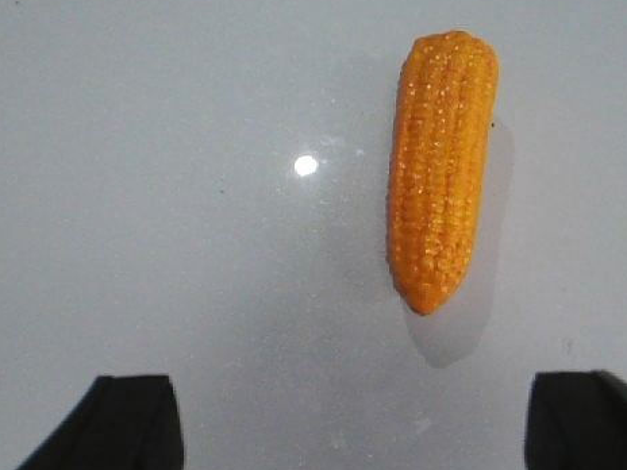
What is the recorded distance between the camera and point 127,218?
1.120ft

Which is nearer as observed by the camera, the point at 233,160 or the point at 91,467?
the point at 91,467

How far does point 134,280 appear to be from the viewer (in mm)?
326

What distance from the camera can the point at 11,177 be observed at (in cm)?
36.2

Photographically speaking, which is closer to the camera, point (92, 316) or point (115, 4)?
point (92, 316)

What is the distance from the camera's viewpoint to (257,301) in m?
0.312

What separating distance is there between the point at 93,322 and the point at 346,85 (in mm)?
176

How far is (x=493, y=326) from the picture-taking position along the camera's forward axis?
29.0cm

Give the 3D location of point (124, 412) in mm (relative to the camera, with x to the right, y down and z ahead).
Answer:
(-28, 26, 99)

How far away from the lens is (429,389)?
0.927 ft

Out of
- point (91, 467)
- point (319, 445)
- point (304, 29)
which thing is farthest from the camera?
point (304, 29)

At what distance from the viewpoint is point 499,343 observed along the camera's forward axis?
28.6cm

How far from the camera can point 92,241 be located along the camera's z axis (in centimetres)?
33.8

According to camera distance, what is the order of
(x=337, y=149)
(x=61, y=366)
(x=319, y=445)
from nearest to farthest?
(x=319, y=445) → (x=61, y=366) → (x=337, y=149)

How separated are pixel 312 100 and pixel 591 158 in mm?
144

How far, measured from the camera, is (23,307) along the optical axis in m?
0.328

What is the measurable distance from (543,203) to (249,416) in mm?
167

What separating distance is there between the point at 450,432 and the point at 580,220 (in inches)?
4.52

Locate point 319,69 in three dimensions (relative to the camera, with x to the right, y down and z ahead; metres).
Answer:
(0.003, -0.090, 0.365)

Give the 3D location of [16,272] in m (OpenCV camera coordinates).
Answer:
(-0.146, 0.018, 0.337)

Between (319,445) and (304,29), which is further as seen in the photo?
(304,29)

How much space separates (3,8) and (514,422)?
1.232 ft

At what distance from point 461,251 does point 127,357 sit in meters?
0.159
